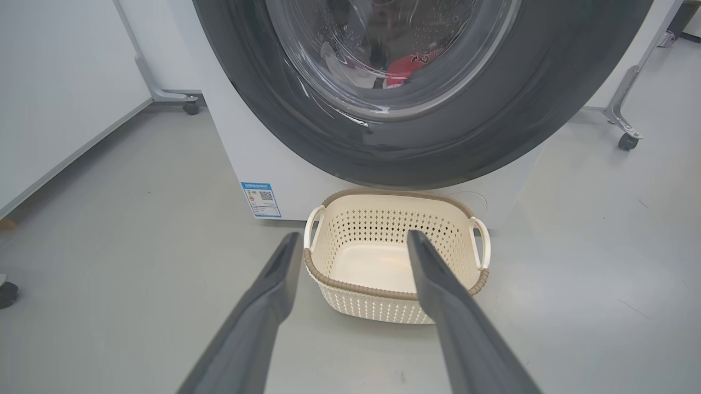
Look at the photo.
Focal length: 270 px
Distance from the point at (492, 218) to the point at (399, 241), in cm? 20.8cm
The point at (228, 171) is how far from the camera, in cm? 82.9cm
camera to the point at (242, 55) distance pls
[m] 0.370m
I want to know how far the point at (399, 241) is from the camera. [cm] 59.9cm
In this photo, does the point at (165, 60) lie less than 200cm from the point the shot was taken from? yes
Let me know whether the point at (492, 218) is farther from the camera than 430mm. yes
